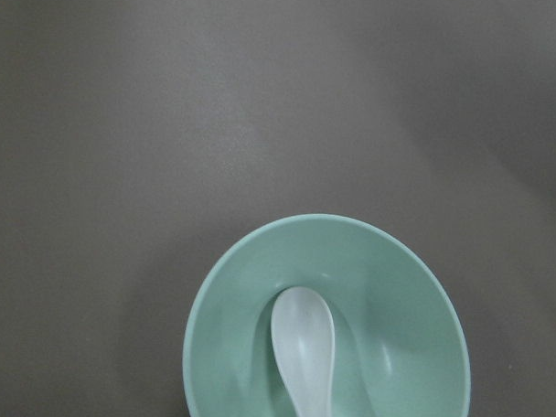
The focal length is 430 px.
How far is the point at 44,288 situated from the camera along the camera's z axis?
0.764 feet

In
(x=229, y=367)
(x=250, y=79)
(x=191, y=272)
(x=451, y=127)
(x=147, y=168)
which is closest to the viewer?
(x=229, y=367)

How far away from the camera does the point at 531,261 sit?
303mm

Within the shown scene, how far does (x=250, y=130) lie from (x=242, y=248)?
4.79 inches

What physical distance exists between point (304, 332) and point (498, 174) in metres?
0.206

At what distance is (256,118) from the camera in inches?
12.04

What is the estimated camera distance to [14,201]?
248mm

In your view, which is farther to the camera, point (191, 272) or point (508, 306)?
point (508, 306)

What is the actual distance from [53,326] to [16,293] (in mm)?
28

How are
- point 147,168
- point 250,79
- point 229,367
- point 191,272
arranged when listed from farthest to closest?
point 250,79
point 147,168
point 191,272
point 229,367

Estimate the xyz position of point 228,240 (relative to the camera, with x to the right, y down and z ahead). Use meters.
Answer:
(-0.031, 0.020, 0.264)

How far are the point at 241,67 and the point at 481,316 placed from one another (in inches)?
9.61

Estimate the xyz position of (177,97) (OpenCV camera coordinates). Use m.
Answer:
(-0.070, -0.078, 0.300)

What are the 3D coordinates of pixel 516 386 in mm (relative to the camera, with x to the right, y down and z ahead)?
(149, 111, 262)

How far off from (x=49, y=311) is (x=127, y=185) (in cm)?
8.4

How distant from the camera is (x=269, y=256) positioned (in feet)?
0.727

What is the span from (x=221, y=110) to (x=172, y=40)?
0.070 meters

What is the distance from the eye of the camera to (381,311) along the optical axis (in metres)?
0.240

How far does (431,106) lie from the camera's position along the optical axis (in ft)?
1.133

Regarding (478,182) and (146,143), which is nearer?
(146,143)

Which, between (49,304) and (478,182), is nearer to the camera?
(49,304)

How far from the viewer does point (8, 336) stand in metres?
0.220

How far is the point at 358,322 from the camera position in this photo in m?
0.246
